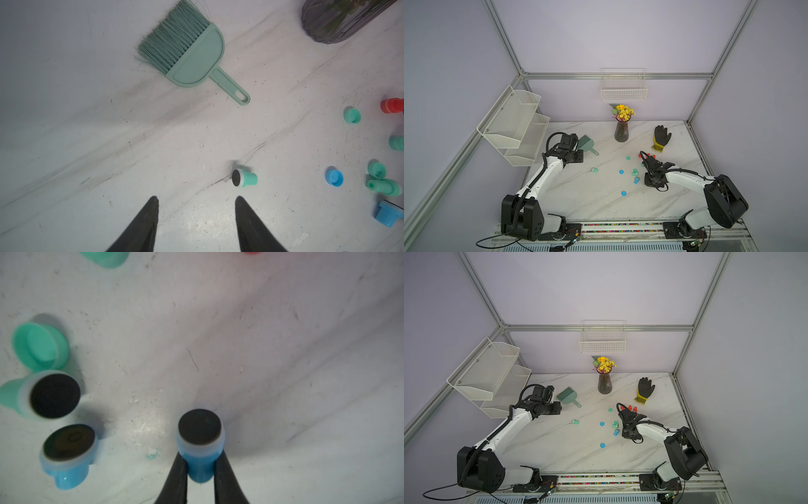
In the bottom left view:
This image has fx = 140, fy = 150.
Prompt: Give me the depth of the green stamp at [44, 396].
(A) 7.3 cm (B) 4.9 cm (C) 16.3 cm (D) 10.9 cm
Response: (A)

Prompt: The green stamp at [44, 396] from the green cap at [39, 346], distance?
(A) 4.9 cm (B) 3.3 cm (C) 2.2 cm (D) 1.5 cm
Response: (B)

Prompt: Along the viewing direction, how far away is pixel [243, 481]?
(A) 15.3 cm (B) 10.6 cm (C) 32.0 cm (D) 22.1 cm
Response: (B)

